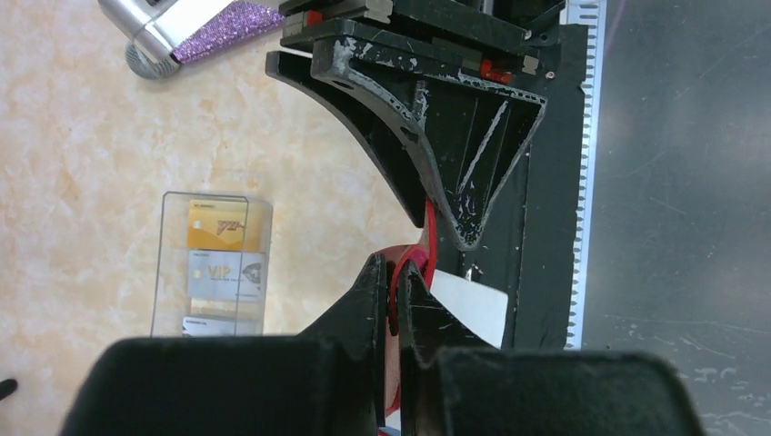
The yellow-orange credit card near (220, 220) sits 43.4cm from the camera.
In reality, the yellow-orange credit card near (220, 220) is 5.4cm wide.
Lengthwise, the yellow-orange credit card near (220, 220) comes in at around 8.8cm.
